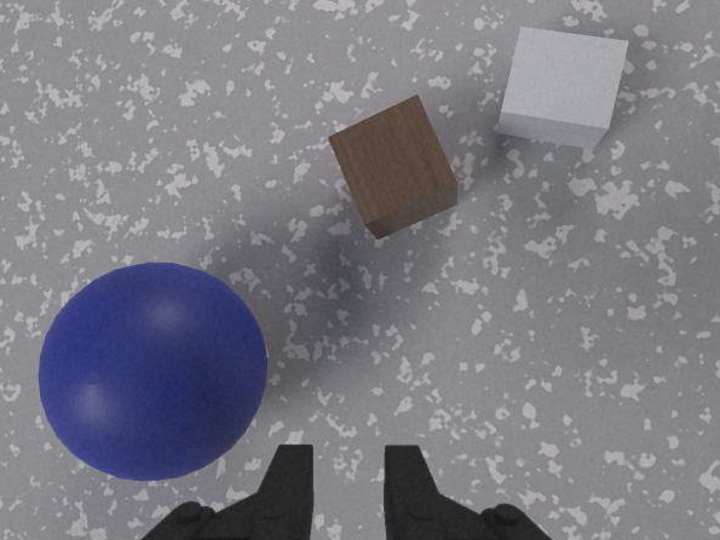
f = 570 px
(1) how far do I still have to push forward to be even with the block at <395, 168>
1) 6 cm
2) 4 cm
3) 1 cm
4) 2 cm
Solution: 1) 6 cm
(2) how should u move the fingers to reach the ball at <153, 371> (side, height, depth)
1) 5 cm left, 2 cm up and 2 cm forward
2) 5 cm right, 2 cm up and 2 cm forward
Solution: 1) 5 cm left, 2 cm up and 2 cm forward
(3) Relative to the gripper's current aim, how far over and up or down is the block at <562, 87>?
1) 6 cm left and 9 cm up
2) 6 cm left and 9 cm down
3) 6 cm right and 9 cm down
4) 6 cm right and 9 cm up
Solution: 4) 6 cm right and 9 cm up
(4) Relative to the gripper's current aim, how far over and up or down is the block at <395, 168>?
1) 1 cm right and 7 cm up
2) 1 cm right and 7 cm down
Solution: 1) 1 cm right and 7 cm up
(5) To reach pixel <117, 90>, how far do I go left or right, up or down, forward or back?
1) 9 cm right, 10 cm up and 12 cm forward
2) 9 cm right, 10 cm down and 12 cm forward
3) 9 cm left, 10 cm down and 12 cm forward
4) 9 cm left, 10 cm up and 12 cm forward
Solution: 4) 9 cm left, 10 cm up and 12 cm forward
